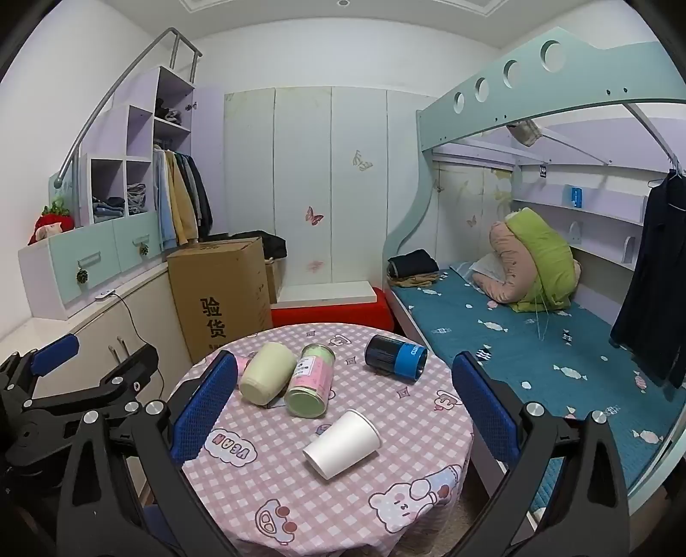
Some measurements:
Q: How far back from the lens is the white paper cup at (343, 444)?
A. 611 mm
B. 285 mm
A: B. 285 mm
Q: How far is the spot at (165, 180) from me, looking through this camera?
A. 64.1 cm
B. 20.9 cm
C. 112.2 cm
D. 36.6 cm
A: C. 112.2 cm
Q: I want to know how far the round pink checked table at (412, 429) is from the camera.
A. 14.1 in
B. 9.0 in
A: A. 14.1 in
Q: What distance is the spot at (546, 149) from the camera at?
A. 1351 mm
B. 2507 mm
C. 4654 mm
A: A. 1351 mm
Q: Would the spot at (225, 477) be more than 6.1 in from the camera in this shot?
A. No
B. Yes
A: B. Yes
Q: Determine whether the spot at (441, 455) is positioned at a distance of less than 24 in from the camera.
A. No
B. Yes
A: B. Yes
